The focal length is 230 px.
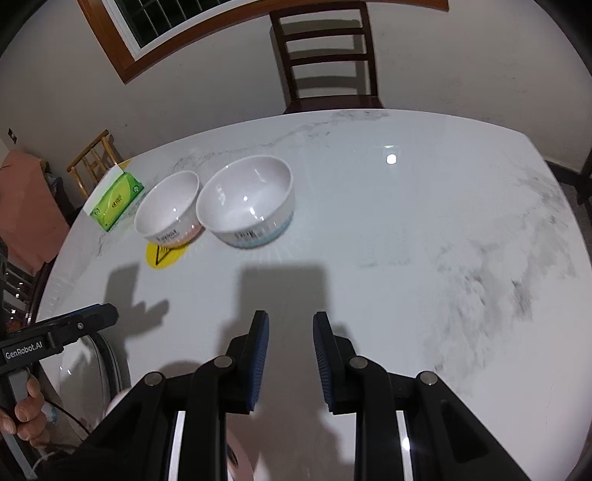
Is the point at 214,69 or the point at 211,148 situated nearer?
the point at 211,148

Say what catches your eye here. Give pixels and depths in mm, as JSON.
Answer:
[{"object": "dark wooden chair", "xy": [328, 57], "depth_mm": 655}]

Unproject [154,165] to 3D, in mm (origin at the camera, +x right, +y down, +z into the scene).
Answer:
(-356, -196, 494)

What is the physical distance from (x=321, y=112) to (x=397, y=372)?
1.505 ft

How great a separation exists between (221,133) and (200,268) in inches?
13.69

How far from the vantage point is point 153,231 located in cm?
29.8

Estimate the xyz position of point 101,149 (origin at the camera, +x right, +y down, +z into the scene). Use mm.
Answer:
(-1263, -630, 1046)

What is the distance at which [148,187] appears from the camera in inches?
17.33

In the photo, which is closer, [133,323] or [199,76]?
[133,323]

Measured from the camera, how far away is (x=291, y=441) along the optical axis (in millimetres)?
150

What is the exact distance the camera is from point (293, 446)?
14.7 cm

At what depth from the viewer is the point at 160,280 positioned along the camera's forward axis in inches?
11.18

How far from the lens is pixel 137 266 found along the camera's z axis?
312 mm

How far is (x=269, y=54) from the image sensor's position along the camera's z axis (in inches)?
29.37

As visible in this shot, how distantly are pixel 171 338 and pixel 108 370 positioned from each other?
10.7 cm

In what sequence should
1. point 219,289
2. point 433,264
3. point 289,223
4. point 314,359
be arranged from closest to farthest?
point 314,359
point 433,264
point 219,289
point 289,223

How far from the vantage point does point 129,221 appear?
0.390 m

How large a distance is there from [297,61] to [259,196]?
2.356 ft
